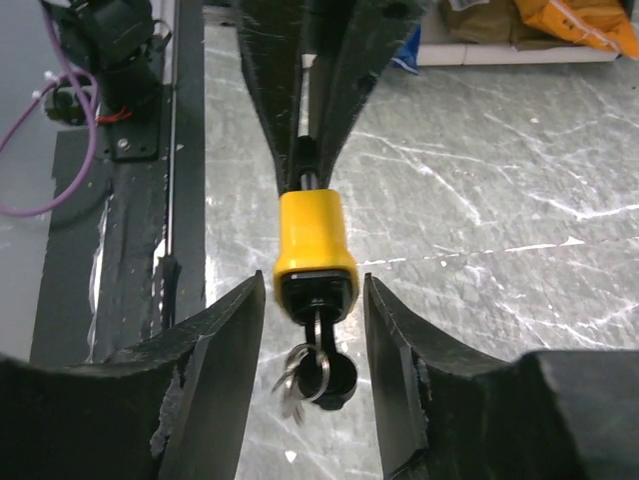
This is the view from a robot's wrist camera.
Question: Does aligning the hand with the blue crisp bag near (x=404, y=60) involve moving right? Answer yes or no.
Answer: Yes

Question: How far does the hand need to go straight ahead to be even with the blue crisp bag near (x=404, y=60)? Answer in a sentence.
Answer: The axial distance from the jaws to the blue crisp bag near (x=404, y=60) is 40.4 cm.

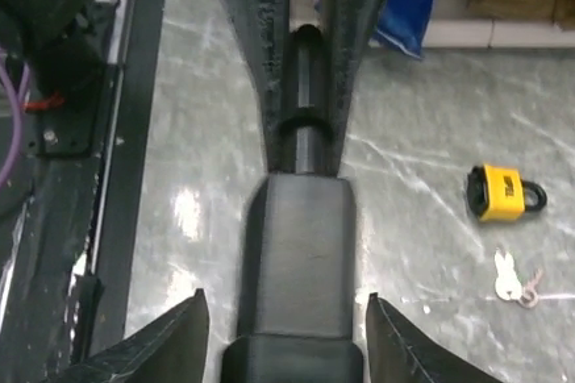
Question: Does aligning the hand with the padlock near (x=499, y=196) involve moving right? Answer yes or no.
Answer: Yes

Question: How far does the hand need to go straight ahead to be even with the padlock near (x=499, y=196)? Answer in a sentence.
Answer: The axial distance from the jaws to the padlock near (x=499, y=196) is 24.1 cm.

